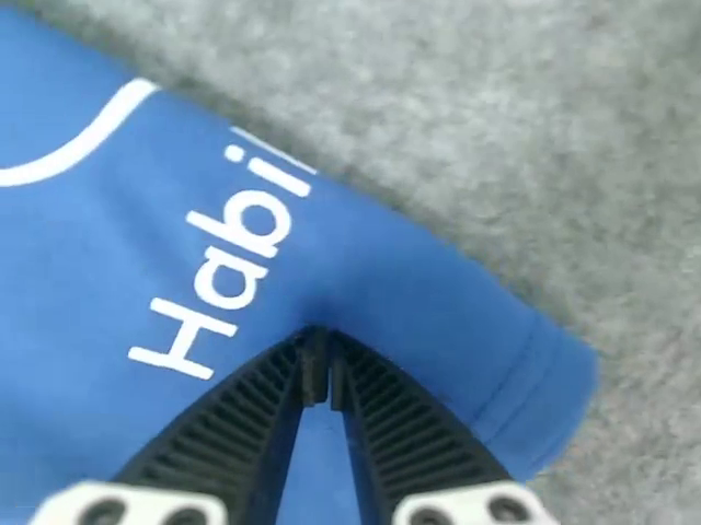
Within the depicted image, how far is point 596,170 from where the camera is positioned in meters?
0.114

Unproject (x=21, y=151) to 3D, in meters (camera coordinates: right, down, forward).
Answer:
(-0.071, -0.023, 0.103)

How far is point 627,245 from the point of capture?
11.9 centimetres

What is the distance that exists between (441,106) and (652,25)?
4.7cm

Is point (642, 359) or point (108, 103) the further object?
point (642, 359)

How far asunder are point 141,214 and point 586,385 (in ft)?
0.365

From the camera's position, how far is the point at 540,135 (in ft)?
0.364

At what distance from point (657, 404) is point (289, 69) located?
0.126m

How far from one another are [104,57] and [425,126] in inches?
2.71

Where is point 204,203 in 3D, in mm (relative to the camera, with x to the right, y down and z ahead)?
(-34, -13, 109)

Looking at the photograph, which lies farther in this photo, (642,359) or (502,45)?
(642,359)

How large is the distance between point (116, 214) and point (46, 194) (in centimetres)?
1.5

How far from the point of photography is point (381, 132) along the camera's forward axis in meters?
0.110

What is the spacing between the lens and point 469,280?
117mm

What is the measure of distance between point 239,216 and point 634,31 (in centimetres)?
9.4

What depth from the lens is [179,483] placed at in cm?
8.0

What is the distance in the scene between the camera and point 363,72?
0.106 meters

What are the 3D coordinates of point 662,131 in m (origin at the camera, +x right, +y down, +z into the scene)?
(0.068, -0.030, 0.111)

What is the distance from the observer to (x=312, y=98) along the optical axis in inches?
4.23

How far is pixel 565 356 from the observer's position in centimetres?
12.0
